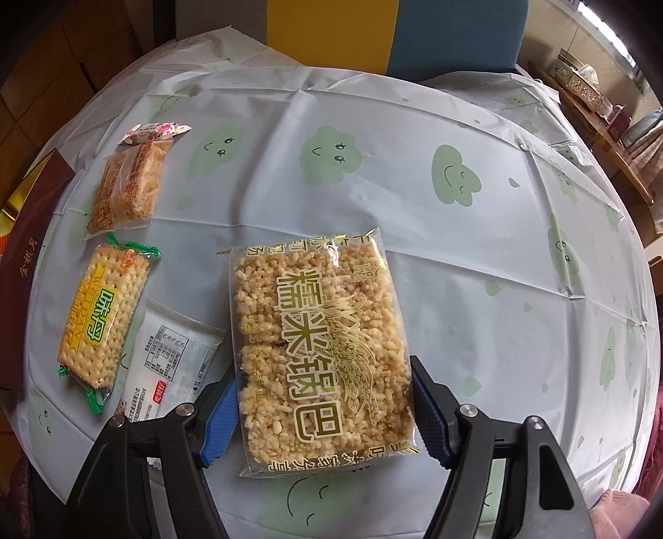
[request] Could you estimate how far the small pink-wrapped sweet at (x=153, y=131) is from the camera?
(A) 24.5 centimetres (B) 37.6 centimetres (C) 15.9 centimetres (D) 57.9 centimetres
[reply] C
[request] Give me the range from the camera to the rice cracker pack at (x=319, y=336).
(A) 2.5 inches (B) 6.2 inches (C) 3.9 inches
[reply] C
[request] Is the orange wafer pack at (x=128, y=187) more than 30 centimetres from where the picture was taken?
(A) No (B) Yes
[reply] A
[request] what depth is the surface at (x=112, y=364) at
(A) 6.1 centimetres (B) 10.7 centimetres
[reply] B
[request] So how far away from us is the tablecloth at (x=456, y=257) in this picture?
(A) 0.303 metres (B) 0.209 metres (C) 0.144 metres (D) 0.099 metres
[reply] C
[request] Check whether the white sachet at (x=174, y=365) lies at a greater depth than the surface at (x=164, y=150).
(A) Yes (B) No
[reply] B
